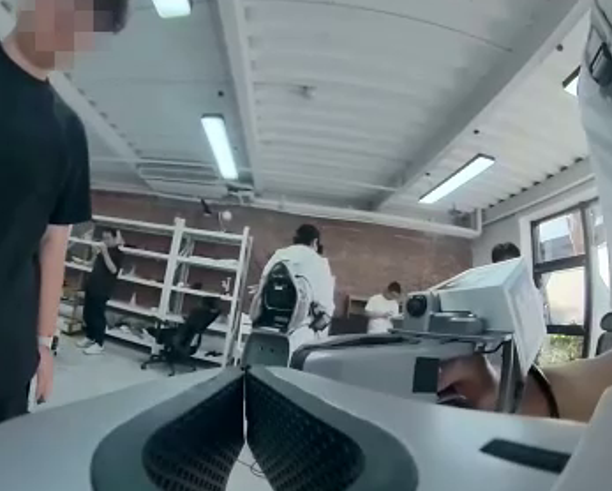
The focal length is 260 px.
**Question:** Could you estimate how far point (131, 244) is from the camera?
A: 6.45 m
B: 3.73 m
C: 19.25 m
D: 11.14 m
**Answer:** B

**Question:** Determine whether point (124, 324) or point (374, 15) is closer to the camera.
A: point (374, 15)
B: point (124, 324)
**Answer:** A

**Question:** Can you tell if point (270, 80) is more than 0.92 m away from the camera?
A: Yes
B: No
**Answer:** A

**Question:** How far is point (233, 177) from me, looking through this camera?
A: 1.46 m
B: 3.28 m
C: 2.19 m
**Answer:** B

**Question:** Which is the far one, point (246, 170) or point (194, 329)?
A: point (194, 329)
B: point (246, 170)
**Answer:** B

